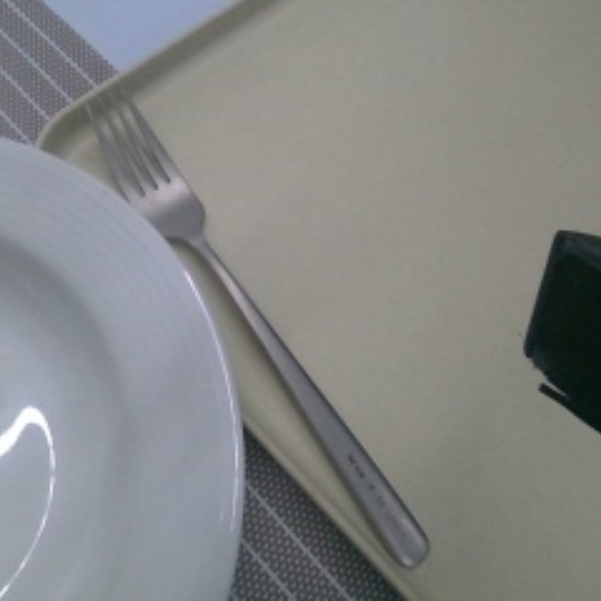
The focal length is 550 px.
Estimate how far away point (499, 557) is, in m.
0.174
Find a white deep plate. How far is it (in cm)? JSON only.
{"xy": [73, 502], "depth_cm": 16.3}
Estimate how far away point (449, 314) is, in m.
0.203
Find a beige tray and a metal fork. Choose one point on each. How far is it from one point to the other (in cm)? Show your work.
Beige tray: pixel (396, 133), depth ≈ 23.2 cm
Metal fork: pixel (151, 181), depth ≈ 21.3 cm
Offset across the image ≈ 10.5 cm
Depth offset = 23.2 − 21.3 = 1.9 cm
Distance = √(offset across the image² + depth offset²) = √(10.5² + 1.9²) = 10.7 cm
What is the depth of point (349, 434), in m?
0.183
